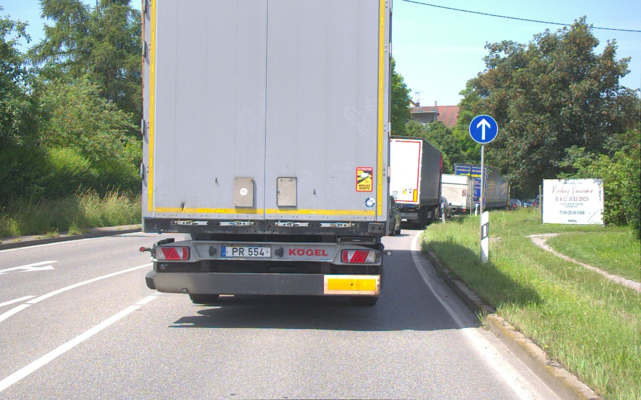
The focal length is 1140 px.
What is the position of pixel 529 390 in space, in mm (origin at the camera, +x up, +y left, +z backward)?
(-1445, -1579, -8530)

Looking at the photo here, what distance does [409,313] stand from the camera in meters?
13.9

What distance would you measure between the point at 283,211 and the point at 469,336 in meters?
2.30

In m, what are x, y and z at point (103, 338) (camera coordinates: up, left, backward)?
(-1.39, 2.11, -11.25)

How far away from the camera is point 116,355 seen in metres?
10.0

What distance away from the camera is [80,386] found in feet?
28.4

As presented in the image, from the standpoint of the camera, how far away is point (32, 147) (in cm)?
3331

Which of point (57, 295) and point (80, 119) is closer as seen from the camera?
point (57, 295)

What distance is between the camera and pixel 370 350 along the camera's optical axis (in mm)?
10738

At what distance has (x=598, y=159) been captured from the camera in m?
44.7

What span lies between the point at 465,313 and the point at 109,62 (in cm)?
4212

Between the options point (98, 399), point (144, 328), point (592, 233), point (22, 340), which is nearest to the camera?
point (98, 399)

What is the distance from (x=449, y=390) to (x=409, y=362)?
2209 mm

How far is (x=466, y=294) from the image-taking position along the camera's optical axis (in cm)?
1607

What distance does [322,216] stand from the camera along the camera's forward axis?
454 inches

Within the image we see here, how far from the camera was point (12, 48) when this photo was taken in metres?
30.7

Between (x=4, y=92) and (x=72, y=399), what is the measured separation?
2353 cm

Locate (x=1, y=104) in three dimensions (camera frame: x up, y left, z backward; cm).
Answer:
(237, 827, -2982)

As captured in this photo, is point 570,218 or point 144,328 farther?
point 570,218

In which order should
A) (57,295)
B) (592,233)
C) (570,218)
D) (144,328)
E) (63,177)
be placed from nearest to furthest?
1. (144,328)
2. (57,295)
3. (63,177)
4. (592,233)
5. (570,218)

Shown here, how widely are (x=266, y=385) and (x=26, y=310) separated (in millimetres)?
5751

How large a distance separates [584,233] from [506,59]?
21.1 meters

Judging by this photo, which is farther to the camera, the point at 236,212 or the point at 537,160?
the point at 537,160
